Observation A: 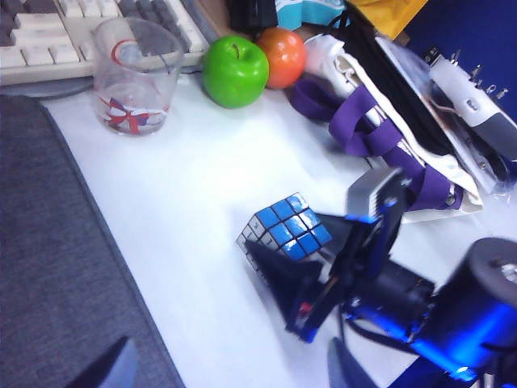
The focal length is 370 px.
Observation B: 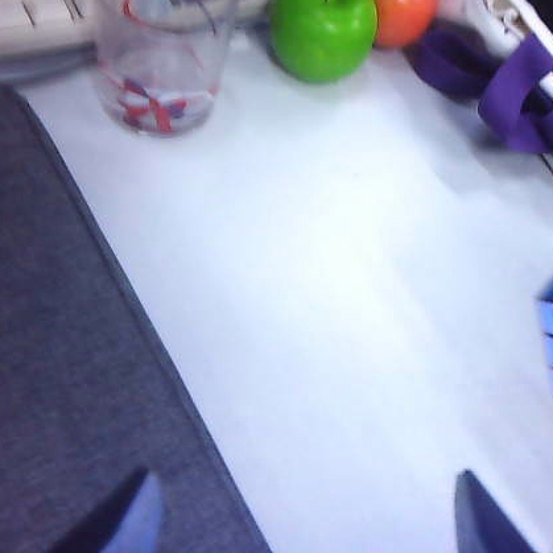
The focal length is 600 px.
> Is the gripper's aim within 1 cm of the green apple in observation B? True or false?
False
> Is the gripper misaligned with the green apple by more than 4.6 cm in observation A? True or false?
False
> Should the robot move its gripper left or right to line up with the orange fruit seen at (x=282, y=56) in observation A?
right
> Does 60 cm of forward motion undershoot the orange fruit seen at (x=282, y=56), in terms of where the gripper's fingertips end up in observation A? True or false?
False
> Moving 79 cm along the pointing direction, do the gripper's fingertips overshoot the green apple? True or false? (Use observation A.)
True
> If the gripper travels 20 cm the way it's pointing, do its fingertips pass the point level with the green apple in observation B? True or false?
False
